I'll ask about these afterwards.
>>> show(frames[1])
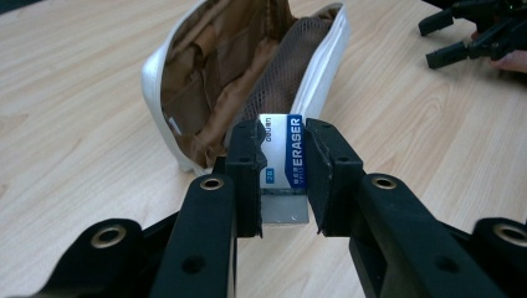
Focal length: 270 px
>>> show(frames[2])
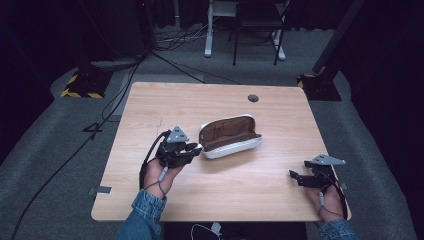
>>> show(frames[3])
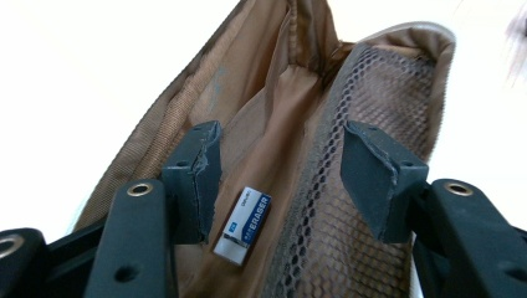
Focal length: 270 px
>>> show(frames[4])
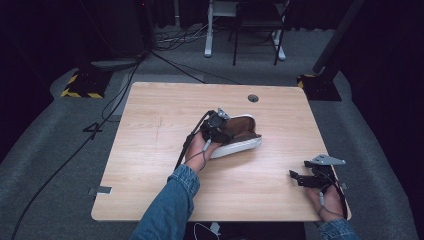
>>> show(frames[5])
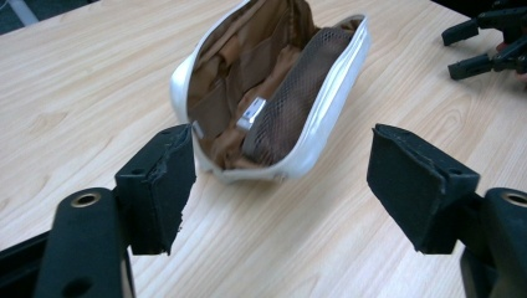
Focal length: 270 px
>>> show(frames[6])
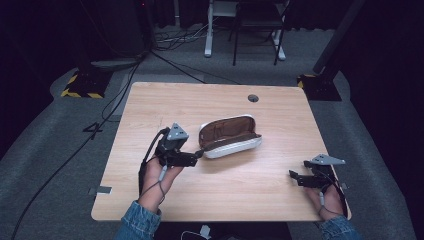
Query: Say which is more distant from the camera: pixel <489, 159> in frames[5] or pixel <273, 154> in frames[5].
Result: pixel <489, 159> in frames[5]
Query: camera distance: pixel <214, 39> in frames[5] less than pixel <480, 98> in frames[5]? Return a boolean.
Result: true
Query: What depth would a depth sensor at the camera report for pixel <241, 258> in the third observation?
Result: approx. 0.150 m
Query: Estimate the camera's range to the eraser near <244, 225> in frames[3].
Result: approx. 0.157 m
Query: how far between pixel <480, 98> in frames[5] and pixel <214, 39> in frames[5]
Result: approx. 0.337 m
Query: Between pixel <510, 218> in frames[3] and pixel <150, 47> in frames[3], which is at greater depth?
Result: pixel <150, 47> in frames[3]
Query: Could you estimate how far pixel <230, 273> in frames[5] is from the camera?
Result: approx. 0.209 m
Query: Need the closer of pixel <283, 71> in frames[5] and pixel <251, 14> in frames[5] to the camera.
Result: pixel <251, 14> in frames[5]
